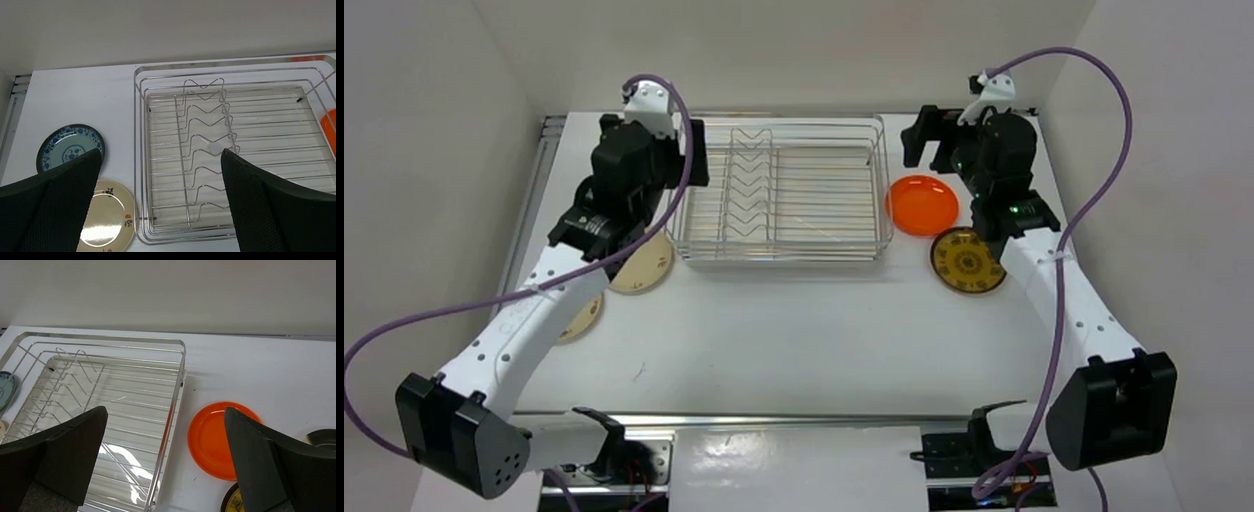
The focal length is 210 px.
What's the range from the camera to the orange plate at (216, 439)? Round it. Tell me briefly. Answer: Looks like 41 centimeters.
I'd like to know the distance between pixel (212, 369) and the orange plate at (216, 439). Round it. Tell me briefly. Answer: My estimate is 17 centimeters.
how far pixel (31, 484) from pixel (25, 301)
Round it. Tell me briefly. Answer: My estimate is 70 centimeters.
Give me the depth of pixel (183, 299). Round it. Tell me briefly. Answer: The depth is 48 centimeters.
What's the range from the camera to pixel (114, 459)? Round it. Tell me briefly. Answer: The camera is 40 centimeters from pixel (114, 459).
